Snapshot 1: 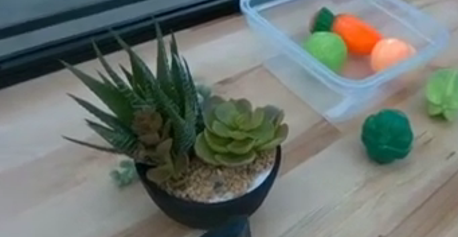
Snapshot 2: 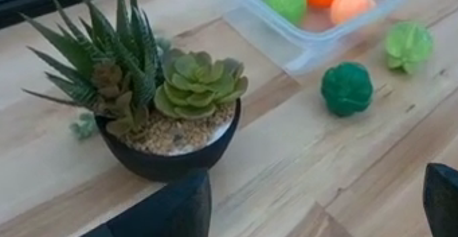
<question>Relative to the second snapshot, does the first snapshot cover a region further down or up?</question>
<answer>up</answer>
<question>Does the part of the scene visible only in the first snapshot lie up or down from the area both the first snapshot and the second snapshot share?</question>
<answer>up</answer>
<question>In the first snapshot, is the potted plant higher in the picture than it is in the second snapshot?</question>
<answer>no</answer>
